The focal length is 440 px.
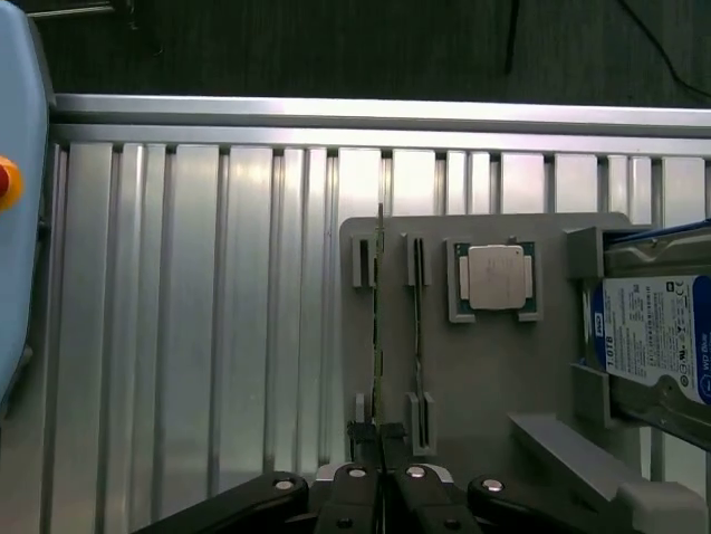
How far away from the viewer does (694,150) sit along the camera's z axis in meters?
0.323

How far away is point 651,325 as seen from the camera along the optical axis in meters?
0.234

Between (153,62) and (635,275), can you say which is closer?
(635,275)

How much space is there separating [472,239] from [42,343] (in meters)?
0.315

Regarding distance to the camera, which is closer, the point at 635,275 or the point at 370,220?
the point at 635,275

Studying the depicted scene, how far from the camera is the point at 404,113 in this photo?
32.4 cm

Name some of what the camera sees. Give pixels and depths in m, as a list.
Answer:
- grey fixture (490,379): 0.306 m
- slatted bench (201,335): 0.313 m
- CPU (495,279): 0.297 m
- hard drive (659,335): 0.228 m

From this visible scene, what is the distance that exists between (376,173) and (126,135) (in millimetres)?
186

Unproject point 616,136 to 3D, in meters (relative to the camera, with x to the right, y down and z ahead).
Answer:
(0.194, -0.097, 0.325)

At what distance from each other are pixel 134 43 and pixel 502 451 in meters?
1.352

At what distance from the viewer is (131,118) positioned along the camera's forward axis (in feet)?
1.067

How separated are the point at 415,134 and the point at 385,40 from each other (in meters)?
1.019

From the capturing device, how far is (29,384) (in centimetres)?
31.1

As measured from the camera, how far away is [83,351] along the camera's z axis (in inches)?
12.32

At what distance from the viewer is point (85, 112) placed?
0.321 metres

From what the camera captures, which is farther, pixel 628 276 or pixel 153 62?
pixel 153 62

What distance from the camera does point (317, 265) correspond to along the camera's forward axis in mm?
317

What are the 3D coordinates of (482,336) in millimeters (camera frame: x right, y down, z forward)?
(89, 49, 308)
